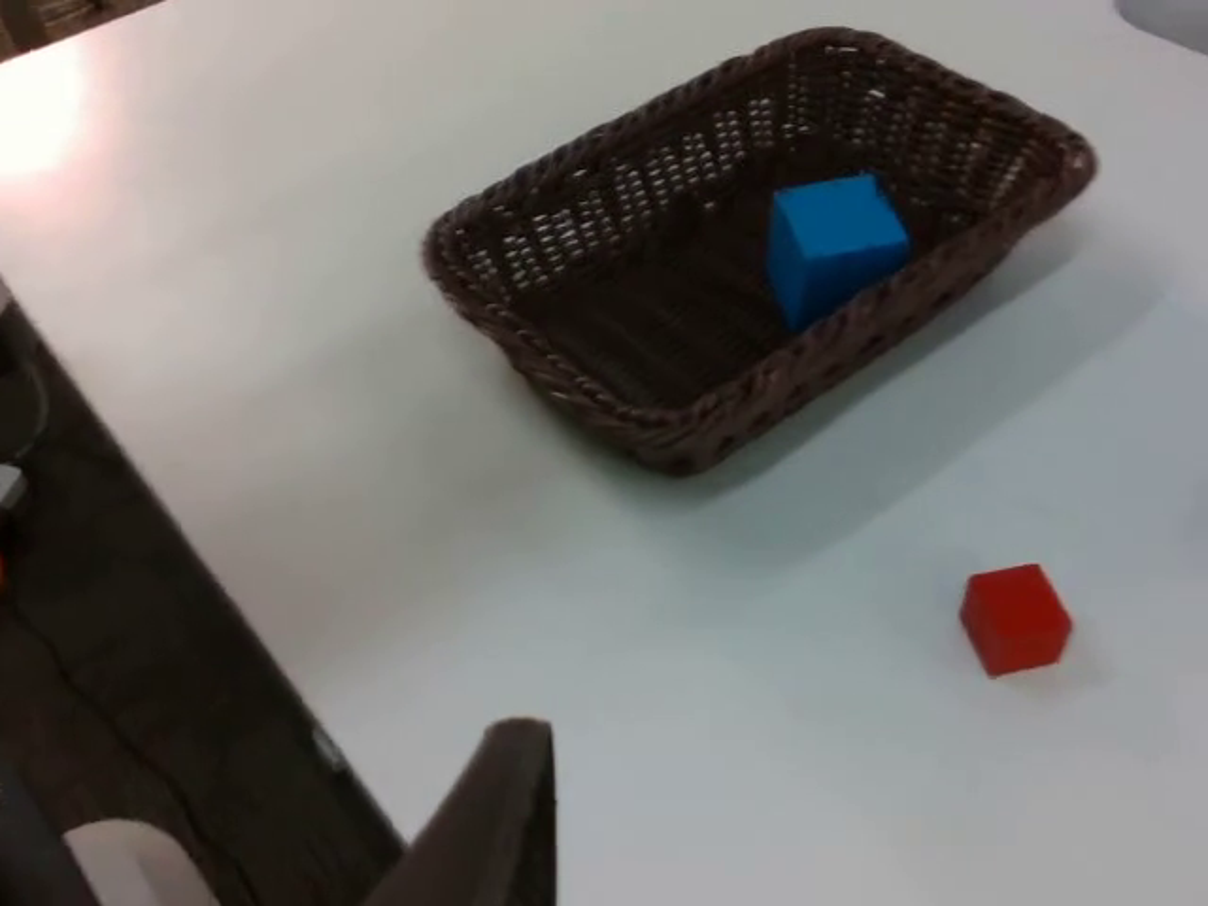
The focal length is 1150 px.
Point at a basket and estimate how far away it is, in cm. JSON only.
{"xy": [610, 263], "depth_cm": 60.9}
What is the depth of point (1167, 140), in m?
0.67
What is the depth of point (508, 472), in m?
0.53
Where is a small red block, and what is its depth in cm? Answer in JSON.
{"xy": [1016, 621], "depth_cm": 42.9}
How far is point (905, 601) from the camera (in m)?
0.47
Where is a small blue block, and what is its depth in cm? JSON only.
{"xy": [837, 240], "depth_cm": 52.5}
